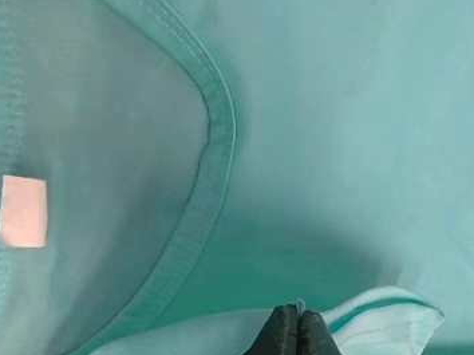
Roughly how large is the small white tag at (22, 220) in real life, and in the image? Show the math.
Real span ≈ 2.7 cm
Endpoints: (21, 247), (26, 179)
Span in the image = √((26 − 21)² + (247 − 179)²) = 68 px
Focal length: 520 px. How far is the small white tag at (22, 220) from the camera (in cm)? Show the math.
Distance from the camera = focal length × real span ÷ span in the image = 520 × 2.7 ÷ 68 = 20.6 cm
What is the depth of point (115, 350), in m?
0.221
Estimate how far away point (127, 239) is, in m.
0.218
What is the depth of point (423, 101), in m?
0.264
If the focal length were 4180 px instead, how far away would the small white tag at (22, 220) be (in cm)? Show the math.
Distance from the camera = focal length × real span ÷ span in the image = 4180 × 2.7 ÷ 68 = 166.0 cm
